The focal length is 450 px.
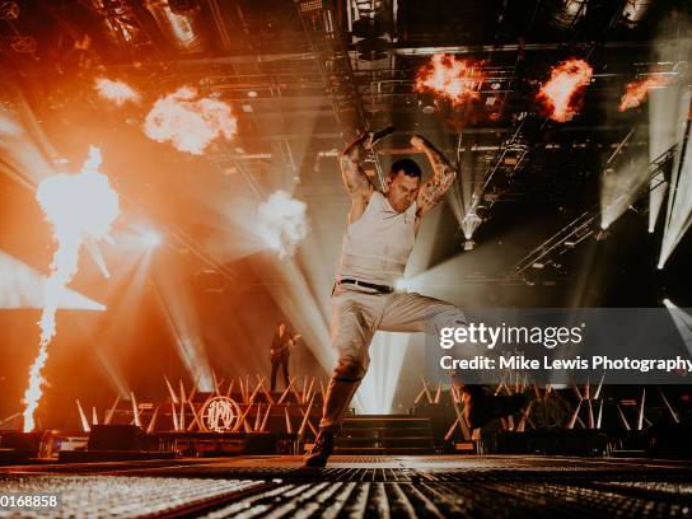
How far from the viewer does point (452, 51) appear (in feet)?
26.9

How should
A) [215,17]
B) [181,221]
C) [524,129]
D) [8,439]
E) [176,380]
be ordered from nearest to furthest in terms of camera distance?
[8,439] → [215,17] → [524,129] → [181,221] → [176,380]

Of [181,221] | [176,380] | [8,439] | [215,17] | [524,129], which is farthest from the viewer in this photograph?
[176,380]

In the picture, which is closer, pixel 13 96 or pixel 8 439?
pixel 8 439

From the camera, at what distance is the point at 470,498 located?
3.77ft

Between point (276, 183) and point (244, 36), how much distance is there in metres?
5.52

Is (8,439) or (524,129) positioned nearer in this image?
(8,439)

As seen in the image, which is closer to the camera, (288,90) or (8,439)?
(8,439)

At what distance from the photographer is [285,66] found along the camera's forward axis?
924cm

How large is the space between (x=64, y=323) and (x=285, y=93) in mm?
10702

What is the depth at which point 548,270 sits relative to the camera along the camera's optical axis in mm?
16466

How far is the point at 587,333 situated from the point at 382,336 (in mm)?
7353

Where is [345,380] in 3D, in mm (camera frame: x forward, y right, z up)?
(2958, -4, -790)

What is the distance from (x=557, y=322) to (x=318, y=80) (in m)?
12.4

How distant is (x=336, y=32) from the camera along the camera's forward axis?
774cm

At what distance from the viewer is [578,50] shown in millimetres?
7851

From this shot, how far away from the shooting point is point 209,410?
975cm

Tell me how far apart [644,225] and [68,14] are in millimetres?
14431

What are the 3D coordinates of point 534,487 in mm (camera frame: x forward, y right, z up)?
(1381, 579, -699)

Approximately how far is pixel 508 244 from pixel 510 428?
26.4ft

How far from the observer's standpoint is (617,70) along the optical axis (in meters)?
8.73

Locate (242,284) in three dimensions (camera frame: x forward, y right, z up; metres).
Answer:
(19.06, -4.32, -1.03)

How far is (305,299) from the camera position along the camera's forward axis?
18.8 meters
